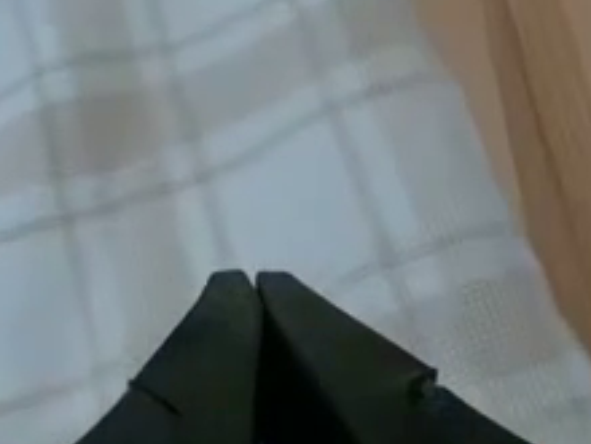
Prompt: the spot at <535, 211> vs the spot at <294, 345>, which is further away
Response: The spot at <535, 211>

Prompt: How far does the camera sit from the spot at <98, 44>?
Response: 23.8 cm

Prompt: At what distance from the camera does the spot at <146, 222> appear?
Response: 21.9 cm

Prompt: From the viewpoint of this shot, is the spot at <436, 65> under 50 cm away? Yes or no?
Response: Yes

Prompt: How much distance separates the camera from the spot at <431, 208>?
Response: 21.5 cm

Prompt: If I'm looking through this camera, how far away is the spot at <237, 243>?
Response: 21.5 cm

